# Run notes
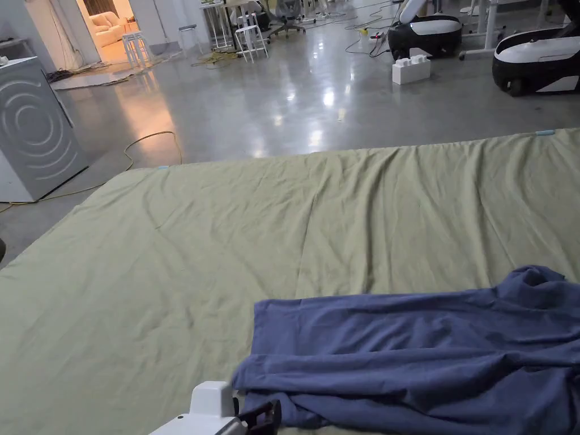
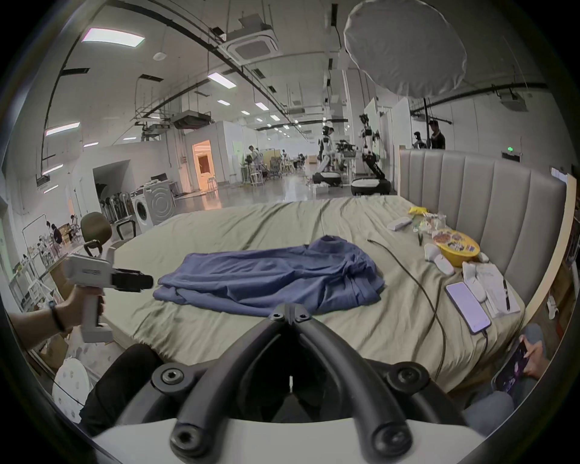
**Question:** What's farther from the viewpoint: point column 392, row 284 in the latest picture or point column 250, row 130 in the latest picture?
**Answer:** Point column 250, row 130 in the latest picture

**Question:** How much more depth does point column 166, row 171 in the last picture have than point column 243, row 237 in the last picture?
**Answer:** 17.8 feet

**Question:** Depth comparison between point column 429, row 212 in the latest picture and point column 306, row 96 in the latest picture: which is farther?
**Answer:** Point column 306, row 96 in the latest picture

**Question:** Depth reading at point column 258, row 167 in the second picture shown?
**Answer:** 19.9 feet

